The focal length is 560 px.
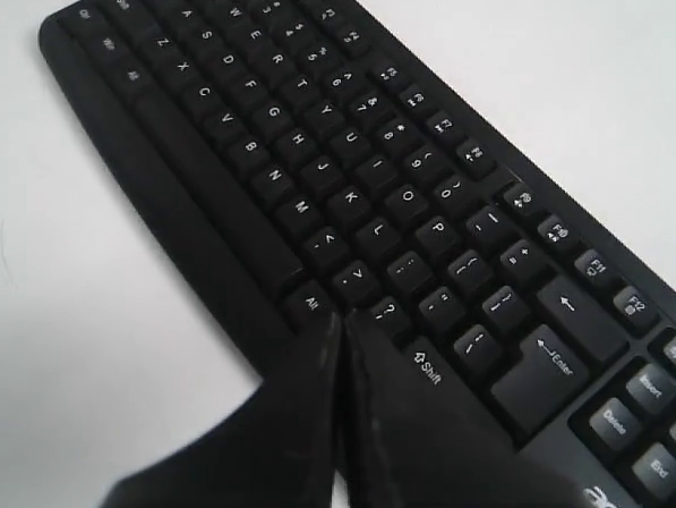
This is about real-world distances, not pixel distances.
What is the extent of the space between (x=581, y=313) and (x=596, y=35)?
0.17m

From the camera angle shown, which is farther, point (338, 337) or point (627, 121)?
point (627, 121)

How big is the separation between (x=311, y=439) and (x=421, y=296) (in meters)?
0.15

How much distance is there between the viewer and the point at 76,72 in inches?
10.34

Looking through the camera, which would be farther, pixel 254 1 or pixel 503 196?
pixel 254 1

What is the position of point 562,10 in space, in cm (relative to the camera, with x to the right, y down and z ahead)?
(12.4, -13.5, 30.7)

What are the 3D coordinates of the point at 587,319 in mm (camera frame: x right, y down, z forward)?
(92, 24, 210)

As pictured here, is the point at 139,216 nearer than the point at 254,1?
Yes

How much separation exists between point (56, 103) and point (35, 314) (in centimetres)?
10.8

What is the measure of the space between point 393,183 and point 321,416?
170mm

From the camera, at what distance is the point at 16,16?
0.968 ft

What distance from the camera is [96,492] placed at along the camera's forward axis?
8.10 inches

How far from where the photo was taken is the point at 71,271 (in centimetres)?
23.9

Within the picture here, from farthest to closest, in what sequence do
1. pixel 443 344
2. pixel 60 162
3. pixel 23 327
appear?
1. pixel 60 162
2. pixel 23 327
3. pixel 443 344

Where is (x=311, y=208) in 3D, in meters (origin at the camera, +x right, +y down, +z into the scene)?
(-0.011, -0.019, 0.231)

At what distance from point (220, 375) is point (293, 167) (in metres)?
0.09

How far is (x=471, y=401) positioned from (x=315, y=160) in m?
0.12

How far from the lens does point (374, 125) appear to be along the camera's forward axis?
246 millimetres

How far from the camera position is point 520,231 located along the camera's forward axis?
8.97 inches

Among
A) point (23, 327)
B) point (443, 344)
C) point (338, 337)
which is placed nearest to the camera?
point (338, 337)

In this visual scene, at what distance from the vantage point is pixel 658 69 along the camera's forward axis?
291mm

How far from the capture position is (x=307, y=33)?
266 mm

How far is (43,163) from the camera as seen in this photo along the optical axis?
0.26 m
